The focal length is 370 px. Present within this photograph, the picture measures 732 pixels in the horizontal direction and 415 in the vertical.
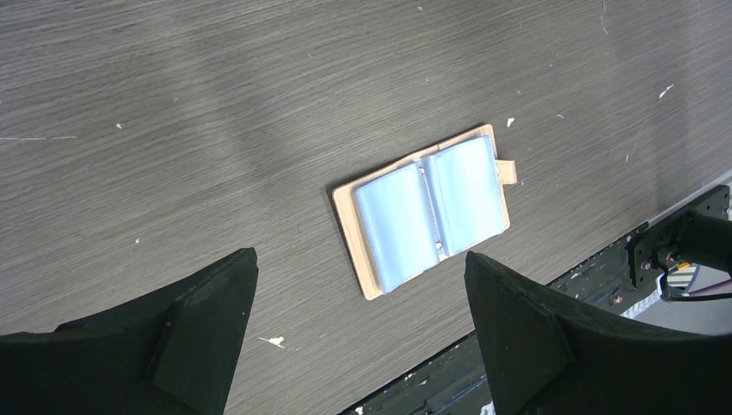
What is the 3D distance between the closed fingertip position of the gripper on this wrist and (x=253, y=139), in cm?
14.6

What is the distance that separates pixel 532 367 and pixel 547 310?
0.053ft

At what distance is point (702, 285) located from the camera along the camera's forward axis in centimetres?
52.1

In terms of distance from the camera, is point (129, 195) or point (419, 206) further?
point (419, 206)

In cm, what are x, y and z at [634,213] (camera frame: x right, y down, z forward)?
(32.8, 0.6, 45.2)

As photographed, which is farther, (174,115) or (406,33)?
(406,33)

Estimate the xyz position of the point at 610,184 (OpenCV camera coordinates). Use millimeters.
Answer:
(279, -27, 422)

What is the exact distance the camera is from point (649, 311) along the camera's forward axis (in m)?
0.51

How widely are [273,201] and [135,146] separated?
9.2 centimetres

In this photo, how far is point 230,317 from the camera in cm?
11.8

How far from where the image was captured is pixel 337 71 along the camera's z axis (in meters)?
0.27

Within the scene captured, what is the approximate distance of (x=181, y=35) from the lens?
0.23m

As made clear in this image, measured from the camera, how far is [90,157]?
0.22 meters

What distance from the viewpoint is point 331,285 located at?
1.004 ft

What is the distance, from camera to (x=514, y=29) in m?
0.32

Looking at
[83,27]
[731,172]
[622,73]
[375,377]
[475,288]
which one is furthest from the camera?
[731,172]

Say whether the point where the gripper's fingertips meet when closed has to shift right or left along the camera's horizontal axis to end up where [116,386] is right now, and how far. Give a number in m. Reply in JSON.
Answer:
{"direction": "left", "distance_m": 0.041}

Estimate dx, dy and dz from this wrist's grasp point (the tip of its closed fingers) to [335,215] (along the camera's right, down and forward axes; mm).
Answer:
(-21, -13, 145)

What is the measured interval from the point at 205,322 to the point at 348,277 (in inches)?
8.47

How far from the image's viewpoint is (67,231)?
8.86 inches

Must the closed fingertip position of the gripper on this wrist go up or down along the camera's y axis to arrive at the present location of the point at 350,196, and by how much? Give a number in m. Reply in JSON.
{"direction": "up", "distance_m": 0.027}

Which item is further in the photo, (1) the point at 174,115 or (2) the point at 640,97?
(2) the point at 640,97

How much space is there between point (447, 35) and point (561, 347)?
280mm

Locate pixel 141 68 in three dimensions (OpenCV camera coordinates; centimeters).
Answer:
(-13.5, -8.4, 22.2)

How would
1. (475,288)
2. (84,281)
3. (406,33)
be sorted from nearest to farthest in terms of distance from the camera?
(475,288) < (84,281) < (406,33)

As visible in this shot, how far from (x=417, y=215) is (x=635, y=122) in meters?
0.30

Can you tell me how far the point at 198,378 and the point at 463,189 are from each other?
0.873 ft
